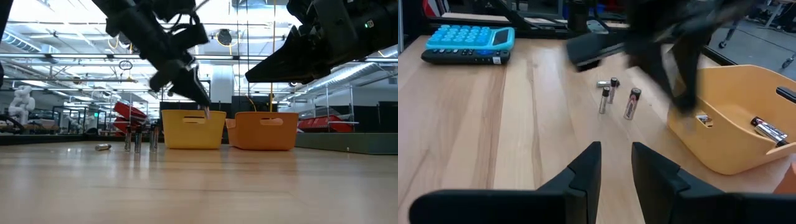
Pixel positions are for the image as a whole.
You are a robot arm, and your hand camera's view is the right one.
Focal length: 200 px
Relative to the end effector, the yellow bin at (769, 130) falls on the right.
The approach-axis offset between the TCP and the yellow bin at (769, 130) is 7.2 inches.
